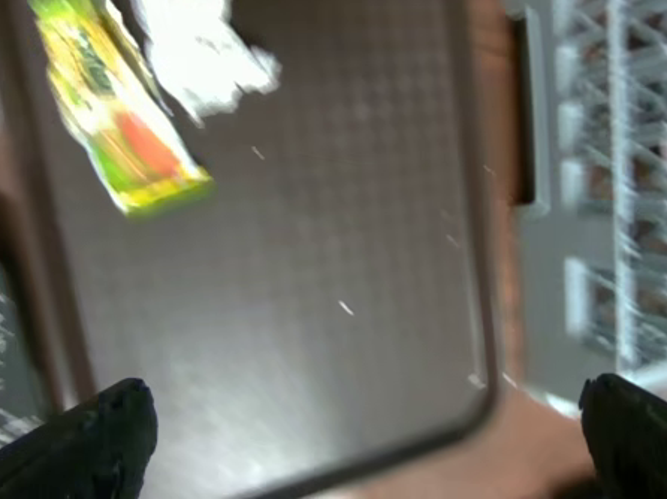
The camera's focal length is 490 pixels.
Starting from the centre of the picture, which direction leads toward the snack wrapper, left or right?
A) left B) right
A)
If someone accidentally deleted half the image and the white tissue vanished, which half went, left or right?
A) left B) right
A)
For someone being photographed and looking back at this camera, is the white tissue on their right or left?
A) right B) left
A)
